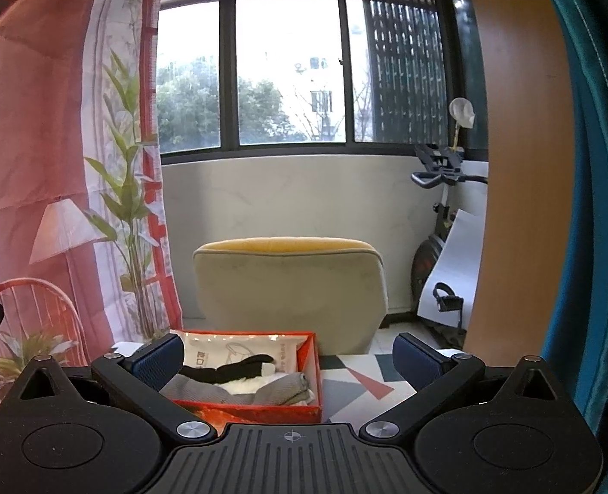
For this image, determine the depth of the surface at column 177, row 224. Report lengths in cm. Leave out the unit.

188.2

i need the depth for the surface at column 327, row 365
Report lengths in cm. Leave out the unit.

74.5

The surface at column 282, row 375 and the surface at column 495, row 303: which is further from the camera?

surface at column 495, row 303

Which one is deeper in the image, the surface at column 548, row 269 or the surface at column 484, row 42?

surface at column 484, row 42

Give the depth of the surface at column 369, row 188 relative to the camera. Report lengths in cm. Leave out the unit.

191.1

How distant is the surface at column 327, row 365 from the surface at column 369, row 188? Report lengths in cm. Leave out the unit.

137.7

